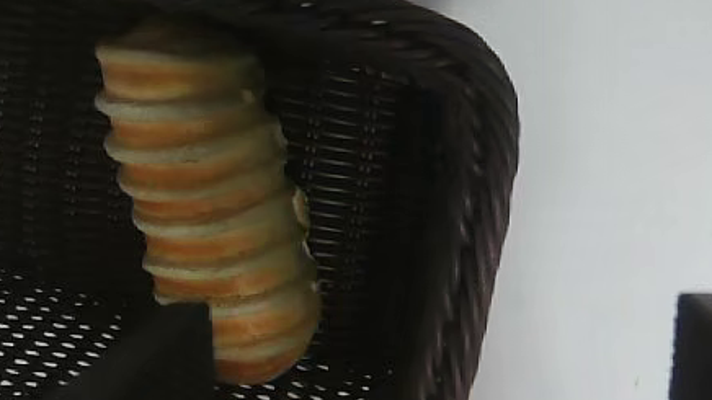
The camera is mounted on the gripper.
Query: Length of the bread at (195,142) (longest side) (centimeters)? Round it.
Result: 15 cm
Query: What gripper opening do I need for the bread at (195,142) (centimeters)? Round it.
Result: 6 cm
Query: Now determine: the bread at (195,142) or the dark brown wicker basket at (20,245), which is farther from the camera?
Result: The dark brown wicker basket
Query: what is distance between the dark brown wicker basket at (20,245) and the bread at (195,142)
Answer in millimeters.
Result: 117 mm
